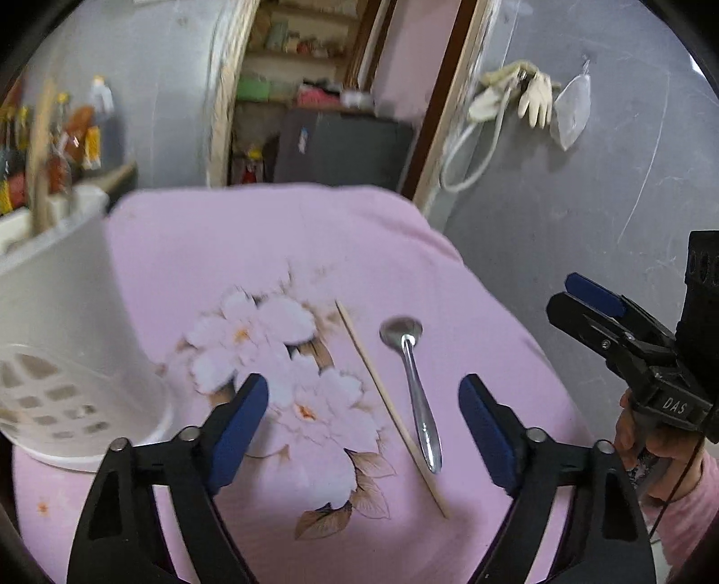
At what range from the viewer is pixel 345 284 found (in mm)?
262

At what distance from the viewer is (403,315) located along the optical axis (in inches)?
9.68

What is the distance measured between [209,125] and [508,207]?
2.952ft

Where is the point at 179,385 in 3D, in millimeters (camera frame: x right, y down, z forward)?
(-114, 52, 140)

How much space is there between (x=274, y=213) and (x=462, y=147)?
0.80m

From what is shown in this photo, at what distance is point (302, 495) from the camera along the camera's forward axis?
0.11 m

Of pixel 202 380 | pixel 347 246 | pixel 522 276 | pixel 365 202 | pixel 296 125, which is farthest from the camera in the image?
pixel 296 125

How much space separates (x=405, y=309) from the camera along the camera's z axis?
0.25 meters

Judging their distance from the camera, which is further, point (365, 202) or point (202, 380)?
point (365, 202)

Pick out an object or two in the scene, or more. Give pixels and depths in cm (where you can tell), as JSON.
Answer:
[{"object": "white utensil holder", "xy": [68, 342]}, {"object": "metal spoon", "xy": [412, 387], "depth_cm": 18.7}, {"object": "pink flowered tablecloth", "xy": [270, 252], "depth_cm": 26.6}, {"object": "single wooden chopstick", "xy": [387, 400], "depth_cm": 17.5}]

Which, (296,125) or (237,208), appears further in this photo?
(296,125)

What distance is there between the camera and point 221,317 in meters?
0.19

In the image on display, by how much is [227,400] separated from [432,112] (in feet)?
3.44

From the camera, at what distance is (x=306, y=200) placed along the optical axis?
1.234ft

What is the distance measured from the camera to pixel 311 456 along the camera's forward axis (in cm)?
13.2

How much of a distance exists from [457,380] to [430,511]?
0.10 meters

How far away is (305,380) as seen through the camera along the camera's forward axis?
17.0 cm

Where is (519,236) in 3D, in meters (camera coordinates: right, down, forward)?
(0.497, -0.207, 0.745)
